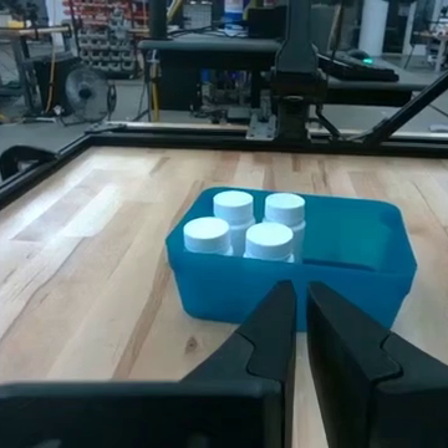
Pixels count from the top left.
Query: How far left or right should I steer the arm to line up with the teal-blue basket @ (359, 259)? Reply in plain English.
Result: In the left-right direction, the teal-blue basket is displaced from the claw by 8.7 centimetres to the right.
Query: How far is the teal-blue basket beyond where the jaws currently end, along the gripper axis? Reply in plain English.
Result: In the gripper's forward direction, the gap from the tips to the teal-blue basket measures 28.9 centimetres.
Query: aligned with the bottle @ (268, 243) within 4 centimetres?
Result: No.
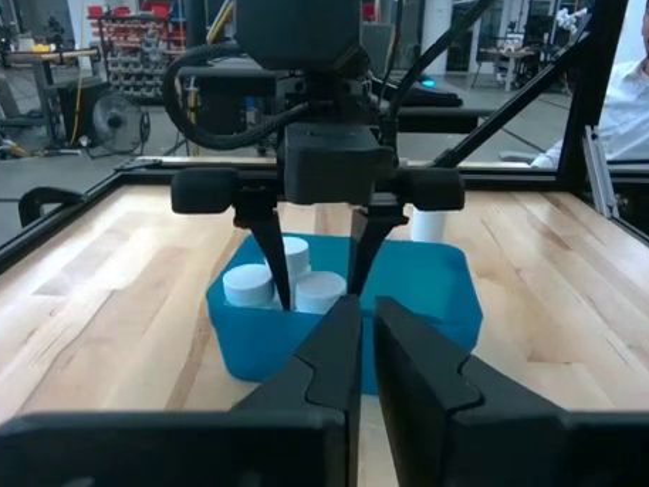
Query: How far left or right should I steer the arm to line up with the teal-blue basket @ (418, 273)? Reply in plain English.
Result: In the left-right direction, the teal-blue basket is displaced from the claw by 7.2 centimetres to the right.
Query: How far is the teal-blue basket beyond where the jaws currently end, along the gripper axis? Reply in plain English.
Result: In the gripper's forward direction, the gap from the tips to the teal-blue basket measures 28.5 centimetres.
